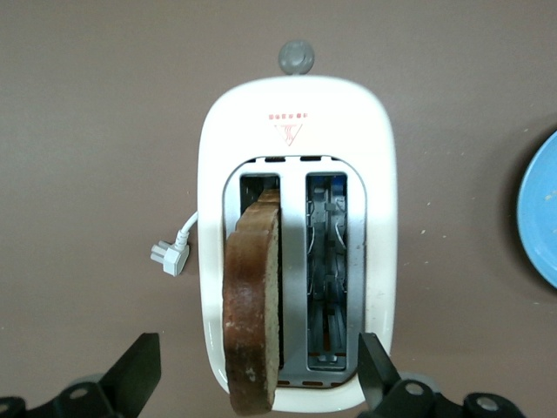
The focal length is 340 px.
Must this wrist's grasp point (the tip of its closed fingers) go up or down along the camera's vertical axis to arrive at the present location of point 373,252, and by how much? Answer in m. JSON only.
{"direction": "up", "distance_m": 0.038}

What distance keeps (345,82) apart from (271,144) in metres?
0.059

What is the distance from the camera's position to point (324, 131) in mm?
199

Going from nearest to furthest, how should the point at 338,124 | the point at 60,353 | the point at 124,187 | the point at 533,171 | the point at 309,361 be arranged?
the point at 338,124
the point at 309,361
the point at 533,171
the point at 124,187
the point at 60,353

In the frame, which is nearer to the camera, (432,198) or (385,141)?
(385,141)

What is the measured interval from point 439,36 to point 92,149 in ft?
1.290

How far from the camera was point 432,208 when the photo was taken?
13.89 inches

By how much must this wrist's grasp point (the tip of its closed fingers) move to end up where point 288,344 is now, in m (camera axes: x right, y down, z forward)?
(0.015, 0.023, 0.054)

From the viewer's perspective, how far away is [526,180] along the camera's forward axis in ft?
1.056

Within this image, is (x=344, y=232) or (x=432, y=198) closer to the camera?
(x=344, y=232)

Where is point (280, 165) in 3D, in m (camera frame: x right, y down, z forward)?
(0.000, -0.029, 0.208)

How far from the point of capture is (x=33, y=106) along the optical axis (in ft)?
1.276

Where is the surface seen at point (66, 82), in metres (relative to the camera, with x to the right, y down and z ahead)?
(-0.245, -0.149, 0.381)

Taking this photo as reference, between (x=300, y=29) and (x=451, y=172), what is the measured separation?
0.216 m

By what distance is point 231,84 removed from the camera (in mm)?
362

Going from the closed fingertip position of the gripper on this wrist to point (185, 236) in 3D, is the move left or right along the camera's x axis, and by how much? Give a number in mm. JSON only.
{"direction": "left", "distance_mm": 93}

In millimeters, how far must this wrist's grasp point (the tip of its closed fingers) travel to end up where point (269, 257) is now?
41

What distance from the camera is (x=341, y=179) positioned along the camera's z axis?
0.215 metres

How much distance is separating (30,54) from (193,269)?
12.15 inches

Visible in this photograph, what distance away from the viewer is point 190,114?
37.0cm

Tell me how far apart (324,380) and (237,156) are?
15.5 centimetres

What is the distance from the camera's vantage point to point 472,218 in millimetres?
349

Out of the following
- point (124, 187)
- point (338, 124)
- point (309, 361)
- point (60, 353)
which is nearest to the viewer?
point (338, 124)

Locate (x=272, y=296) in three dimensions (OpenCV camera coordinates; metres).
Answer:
(-0.004, 0.044, 0.176)

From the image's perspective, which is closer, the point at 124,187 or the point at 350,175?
the point at 350,175

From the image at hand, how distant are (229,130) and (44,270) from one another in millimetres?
352

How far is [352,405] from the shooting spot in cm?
21.7
